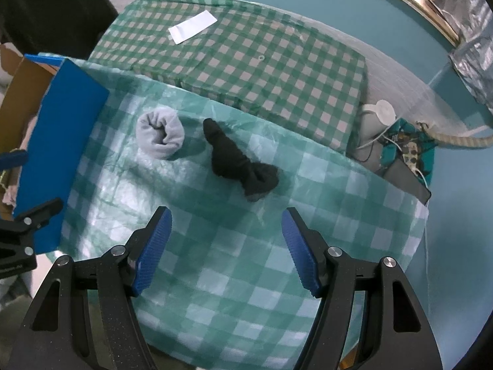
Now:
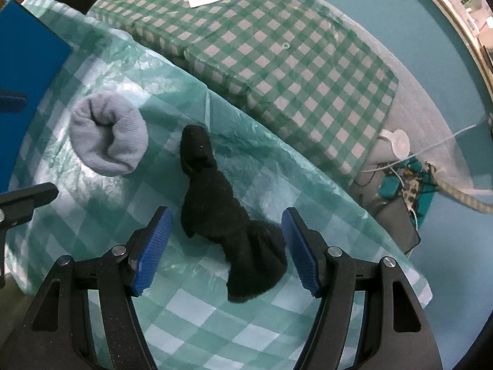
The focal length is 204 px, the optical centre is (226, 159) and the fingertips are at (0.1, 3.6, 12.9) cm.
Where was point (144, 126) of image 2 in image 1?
[181, 124]
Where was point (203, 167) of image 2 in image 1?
[217, 136]
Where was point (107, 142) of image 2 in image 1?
[162, 136]
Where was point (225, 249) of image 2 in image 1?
[241, 181]
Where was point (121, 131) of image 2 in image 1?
[171, 126]
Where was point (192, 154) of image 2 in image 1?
[211, 131]
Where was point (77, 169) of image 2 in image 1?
[135, 166]
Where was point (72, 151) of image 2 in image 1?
[130, 155]
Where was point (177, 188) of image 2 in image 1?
[206, 158]
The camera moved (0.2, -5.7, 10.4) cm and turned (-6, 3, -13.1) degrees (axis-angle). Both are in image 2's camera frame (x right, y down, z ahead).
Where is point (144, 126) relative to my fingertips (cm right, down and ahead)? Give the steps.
In image 1: (181, 124)
Lens distortion: too large to triangulate
Estimated depth ≈ 12.1 cm
Right of the camera ≈ -5.2 cm
Down from the camera ≈ -2.1 cm
Offset = (right, down, depth) − fingertips = (-5.2, -2.1, 12.1) − (0.1, 3.6, 12.9) = (-5.3, -5.7, -0.8) cm
Would closing now pinch that exact spot? no
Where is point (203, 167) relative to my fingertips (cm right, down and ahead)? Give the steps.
In image 1: (217, 136)
Lens distortion: small
Without the rotation = (217, 136) rotated by (6, -3, 13.1) degrees = (214, 111)
Parallax in y = 111 − 167 = -56 px
Pixels from centre = 111 − 159 = -48 px
Depth = (focal length × move down − pixels from centre × move ahead) ÷ parallax = (204 × (-5.7) − (-48) × 10.4) ÷ (-56) = (-1162.8 − (-499.2)) ÷ (-56) = -663.6 ÷ (-56) = 11.8 cm
Right of the camera = (x − centre x) × depth ÷ focal length = (203 − 226) × 11.8 ÷ 204 = -1.3 cm
Down from the camera = (y − centre y) × depth ÷ focal length = (167 − 159) × 11.8 ÷ 204 = 0.5 cm
Offset = (right, down, depth) − fingertips = (-1.3, 0.5, 11.8) − (0.1, 3.6, 12.9) = (-1.4, -3.1, -1.1) cm
Would closing now pinch that exact spot? no
